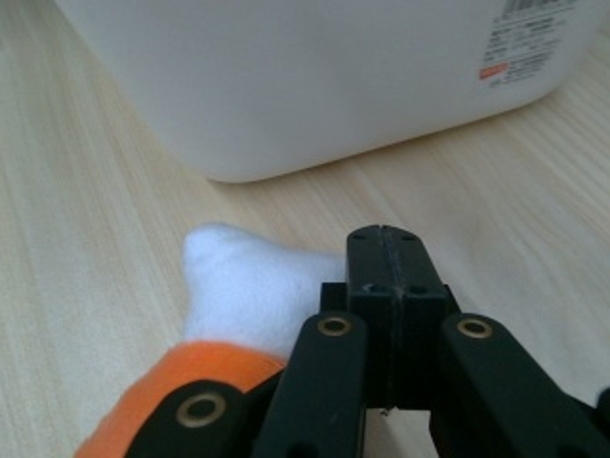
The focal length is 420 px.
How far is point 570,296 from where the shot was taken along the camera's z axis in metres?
0.128

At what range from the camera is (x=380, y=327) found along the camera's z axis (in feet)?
0.245

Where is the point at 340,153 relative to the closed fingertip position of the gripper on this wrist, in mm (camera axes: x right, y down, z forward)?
(-5, -34, 40)

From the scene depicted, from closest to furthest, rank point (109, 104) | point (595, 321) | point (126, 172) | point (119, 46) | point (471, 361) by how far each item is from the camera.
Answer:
point (471, 361)
point (119, 46)
point (595, 321)
point (126, 172)
point (109, 104)

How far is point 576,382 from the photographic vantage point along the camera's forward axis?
0.117 metres

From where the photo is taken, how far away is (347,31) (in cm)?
10.6

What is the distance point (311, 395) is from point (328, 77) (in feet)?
0.298

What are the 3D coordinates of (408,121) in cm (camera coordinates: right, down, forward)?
(3.7, -3.8, 14.3)

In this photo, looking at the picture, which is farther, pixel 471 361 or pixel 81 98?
pixel 81 98

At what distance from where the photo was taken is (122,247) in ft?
0.523

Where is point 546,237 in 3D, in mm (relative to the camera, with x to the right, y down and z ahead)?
(85, 3, 139)

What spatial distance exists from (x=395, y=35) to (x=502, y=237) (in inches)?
3.08

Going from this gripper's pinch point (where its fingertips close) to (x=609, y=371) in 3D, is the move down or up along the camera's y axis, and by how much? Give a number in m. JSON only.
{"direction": "down", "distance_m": 0.036}

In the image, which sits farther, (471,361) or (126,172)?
(126,172)

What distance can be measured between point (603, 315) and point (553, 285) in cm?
1.7

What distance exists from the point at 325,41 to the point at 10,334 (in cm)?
14.1

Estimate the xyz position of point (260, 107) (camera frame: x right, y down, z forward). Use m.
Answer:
(-0.013, -0.035, 0.123)

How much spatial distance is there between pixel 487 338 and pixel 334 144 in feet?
0.312

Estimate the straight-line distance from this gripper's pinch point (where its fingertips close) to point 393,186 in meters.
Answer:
0.054

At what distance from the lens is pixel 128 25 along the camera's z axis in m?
0.096

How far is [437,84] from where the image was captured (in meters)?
0.130

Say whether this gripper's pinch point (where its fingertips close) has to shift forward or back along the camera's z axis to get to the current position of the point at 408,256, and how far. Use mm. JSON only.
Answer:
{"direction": "back", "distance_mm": 25}

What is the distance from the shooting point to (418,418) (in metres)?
0.101

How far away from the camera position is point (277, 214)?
0.517 ft

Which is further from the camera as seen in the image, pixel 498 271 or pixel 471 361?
pixel 498 271

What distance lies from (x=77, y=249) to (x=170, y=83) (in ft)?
0.276

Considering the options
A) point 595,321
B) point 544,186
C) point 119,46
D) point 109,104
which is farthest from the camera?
point 109,104
